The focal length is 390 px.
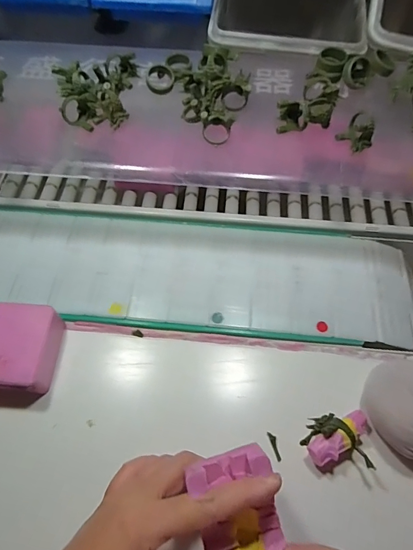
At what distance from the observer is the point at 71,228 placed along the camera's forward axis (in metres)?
0.411

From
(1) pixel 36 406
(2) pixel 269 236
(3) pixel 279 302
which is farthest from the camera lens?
(2) pixel 269 236

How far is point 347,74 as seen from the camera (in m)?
0.359

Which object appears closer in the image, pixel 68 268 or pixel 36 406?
pixel 36 406

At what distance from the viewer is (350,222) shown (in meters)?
0.424

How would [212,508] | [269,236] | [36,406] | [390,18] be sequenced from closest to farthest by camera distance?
[212,508] → [36,406] → [269,236] → [390,18]

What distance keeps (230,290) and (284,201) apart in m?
0.135

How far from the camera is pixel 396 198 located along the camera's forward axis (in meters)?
0.326

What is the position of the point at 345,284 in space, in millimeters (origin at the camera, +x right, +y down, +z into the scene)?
(133, 9, 373)

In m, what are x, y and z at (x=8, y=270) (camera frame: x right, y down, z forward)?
(-0.195, -0.004, 0.382)

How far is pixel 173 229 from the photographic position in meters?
0.411

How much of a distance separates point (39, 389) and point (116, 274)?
0.125 meters

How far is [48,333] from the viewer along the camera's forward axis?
326mm

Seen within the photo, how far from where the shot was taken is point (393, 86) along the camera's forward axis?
358 mm

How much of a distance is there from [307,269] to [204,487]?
0.224 m

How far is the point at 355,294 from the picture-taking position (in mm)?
367

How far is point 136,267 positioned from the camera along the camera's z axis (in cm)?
38.5

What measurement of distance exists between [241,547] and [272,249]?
25.5 centimetres

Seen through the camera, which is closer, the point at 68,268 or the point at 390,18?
the point at 68,268

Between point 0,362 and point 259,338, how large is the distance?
21.8cm

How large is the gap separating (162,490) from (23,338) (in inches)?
6.51

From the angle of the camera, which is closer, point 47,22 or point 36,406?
point 36,406

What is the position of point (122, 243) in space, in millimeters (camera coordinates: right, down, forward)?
(-86, -32, 399)
